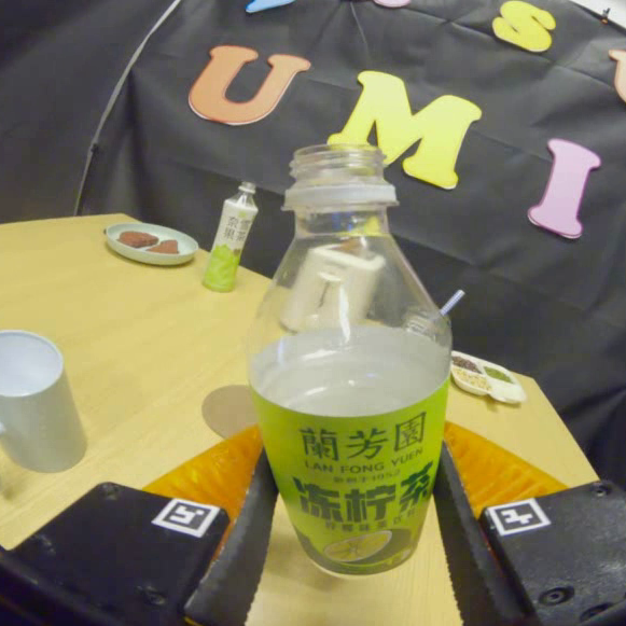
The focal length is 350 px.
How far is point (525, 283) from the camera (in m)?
0.810
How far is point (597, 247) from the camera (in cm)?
74.9
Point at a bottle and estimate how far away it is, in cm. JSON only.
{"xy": [351, 328], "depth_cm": 8.9}
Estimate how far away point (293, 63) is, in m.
0.748
